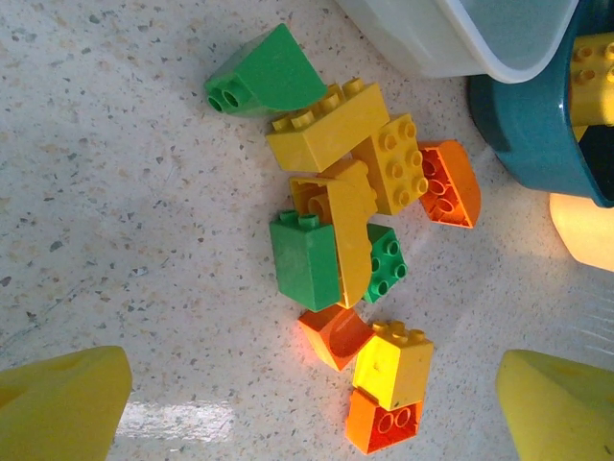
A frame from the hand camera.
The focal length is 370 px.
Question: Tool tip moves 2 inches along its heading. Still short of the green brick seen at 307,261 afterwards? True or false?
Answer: true

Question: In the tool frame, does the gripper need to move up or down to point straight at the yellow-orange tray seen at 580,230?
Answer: down

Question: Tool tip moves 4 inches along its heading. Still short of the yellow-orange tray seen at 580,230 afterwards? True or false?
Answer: true

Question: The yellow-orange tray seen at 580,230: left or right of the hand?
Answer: right

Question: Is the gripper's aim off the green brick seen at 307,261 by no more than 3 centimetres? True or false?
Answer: true

